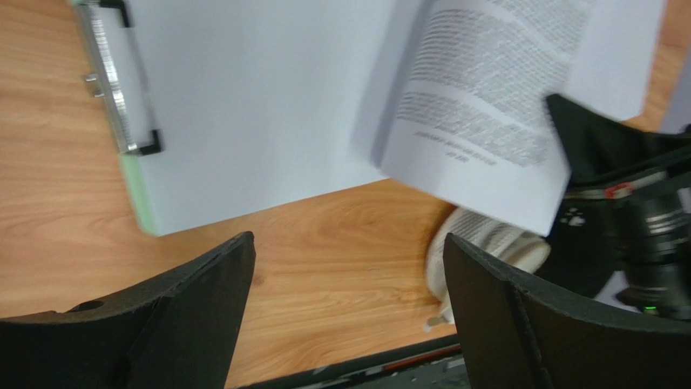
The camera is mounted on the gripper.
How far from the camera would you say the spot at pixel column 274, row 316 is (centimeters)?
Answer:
34.0 cm, roughly.
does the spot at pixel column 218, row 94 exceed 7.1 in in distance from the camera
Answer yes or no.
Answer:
yes
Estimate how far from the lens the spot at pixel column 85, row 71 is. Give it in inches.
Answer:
Looks like 8.5 in.
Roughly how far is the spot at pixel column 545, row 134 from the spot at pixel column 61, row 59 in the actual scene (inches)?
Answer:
Close to 13.9 in.
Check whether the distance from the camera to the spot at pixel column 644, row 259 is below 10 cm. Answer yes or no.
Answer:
no
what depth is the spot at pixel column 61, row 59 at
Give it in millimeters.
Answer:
209 mm, roughly.
